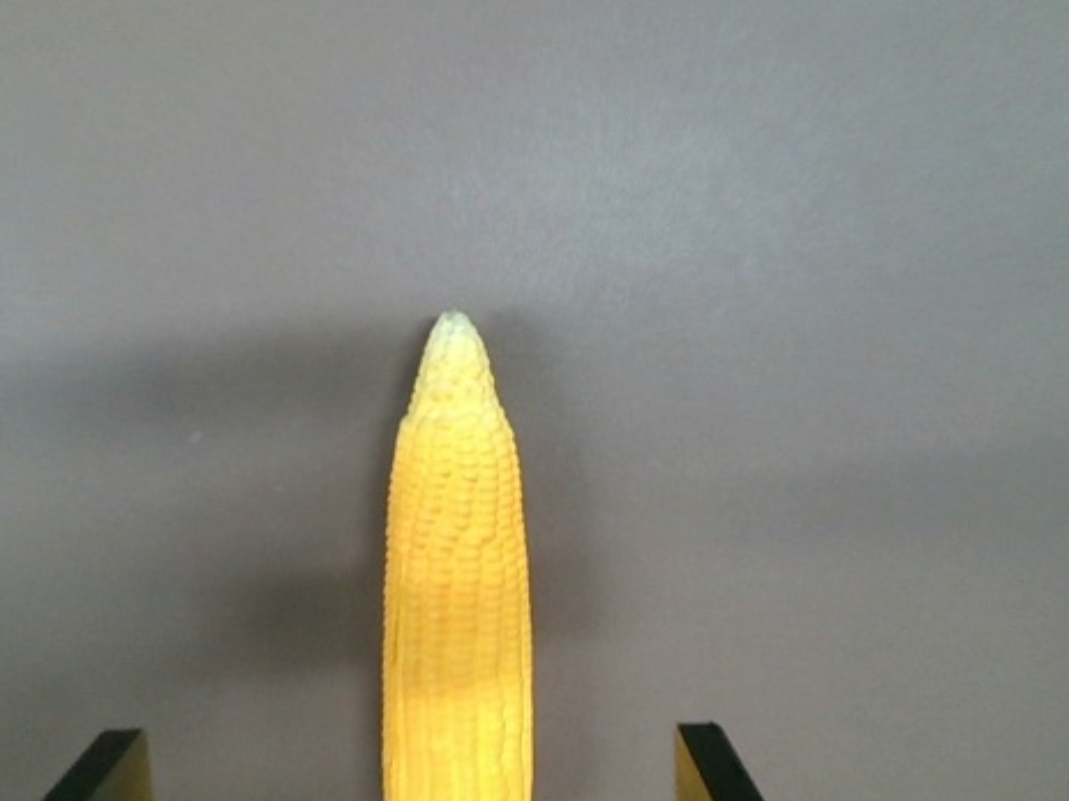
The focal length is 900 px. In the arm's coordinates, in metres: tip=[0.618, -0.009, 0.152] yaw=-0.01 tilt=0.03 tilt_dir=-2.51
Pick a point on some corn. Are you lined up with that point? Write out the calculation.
Corn: at (455, 649)
Where the gripper would land: (441, 580)
Error right in the image ≈ 0.004 m
Error up in the image ≈ -0.020 m
Image right, in the arm's axes = (cos(yaw), sin(yaw)) = (cos(-0.01), sin(-0.01)) = (1.000, -0.010)
Image up, in the arm's axes = (-sin(yaw), cos(yaw)) = (0.010, 1.000)
Move = error right · image right + error up · image up = 0.004 · (1.000, -0.010) + (-0.020) · (0.010, 1.000) = (0.004, -0.020) m
Target = tip + move = (0.618, -0.009) + (0.004, -0.020) = (0.622, -0.029) m
Length of the move = √(0.004² + (-0.020)²) = 0.02040 m
Lined up (within 0.02 m)? 0.02040 ≥ 0.02, so no
